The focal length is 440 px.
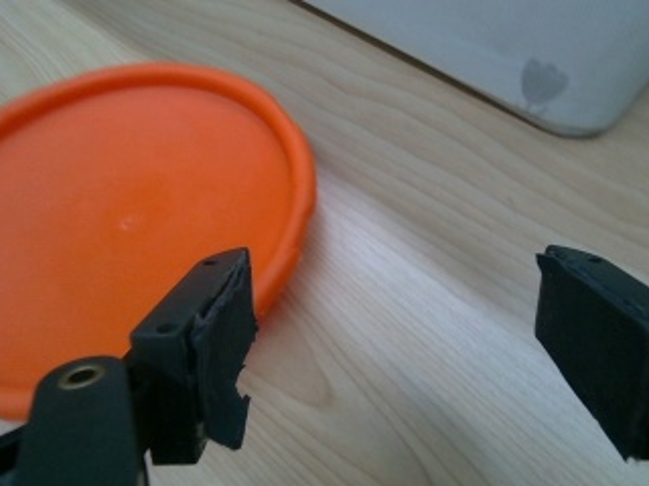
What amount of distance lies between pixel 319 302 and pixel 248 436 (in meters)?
0.05

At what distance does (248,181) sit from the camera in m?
0.17

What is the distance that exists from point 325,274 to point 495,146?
94 mm

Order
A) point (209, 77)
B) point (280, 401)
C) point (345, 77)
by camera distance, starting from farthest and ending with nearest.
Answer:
point (345, 77), point (209, 77), point (280, 401)

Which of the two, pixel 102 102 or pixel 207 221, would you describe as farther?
pixel 102 102

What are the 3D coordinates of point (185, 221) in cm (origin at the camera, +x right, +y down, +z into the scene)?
(-5.2, -0.8, 17.2)

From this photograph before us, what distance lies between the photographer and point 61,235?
0.574ft

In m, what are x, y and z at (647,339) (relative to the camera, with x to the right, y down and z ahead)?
(0.049, 0.014, 0.062)

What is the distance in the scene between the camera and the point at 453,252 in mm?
161

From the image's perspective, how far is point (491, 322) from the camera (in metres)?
0.15

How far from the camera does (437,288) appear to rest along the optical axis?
6.09 inches

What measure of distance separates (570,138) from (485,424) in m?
0.13

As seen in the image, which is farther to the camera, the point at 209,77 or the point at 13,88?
the point at 13,88

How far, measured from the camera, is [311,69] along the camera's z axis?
0.22 m

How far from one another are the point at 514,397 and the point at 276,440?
7.4 centimetres

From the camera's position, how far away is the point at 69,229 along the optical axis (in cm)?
17.6

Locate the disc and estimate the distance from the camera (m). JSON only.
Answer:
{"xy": [100, 221], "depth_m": 0.177}

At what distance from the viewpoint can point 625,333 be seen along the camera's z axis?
6.7cm
